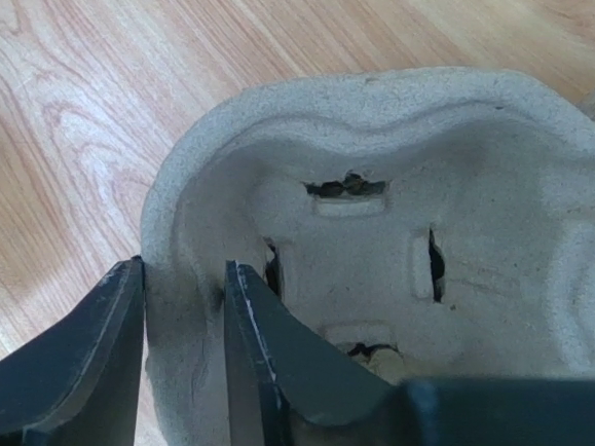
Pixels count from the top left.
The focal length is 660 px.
The distance from the camera to the grey cup tray seen at (460, 234) is 19.1 cm.
The range from the camera to point (332, 269) is 20.3 cm.
Point (150, 154) appears at a camera distance of 24.8 cm.
The straight-line distance between point (380, 12) and the grey cup tray seen at (460, 234) is 9.6 cm.
From the lens, point (80, 293) is about 25.5 cm away.
Checking point (3, 159) against point (282, 247), the one with less depth is point (282, 247).
